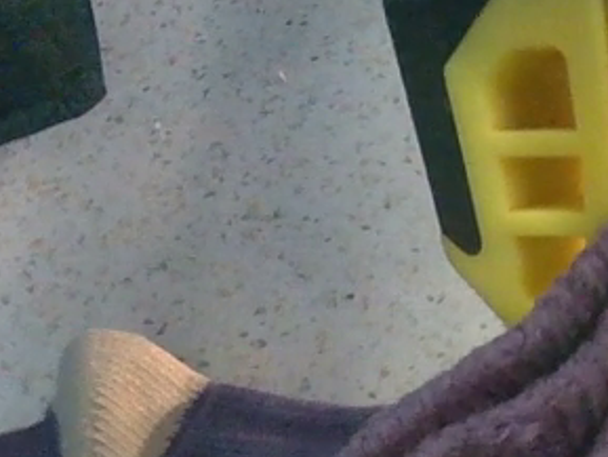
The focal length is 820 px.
[request] how far away is pixel (181,222) from the camera in this shot
A rough figure will do.
[reply] 10 inches
[request] Depth of pixel (55,7) from the viewer? A rough figure will do.
[reply] 11 inches
[request] Which one's further back, pixel (211,213) or pixel (480,156)?
[reply] Pixel (211,213)
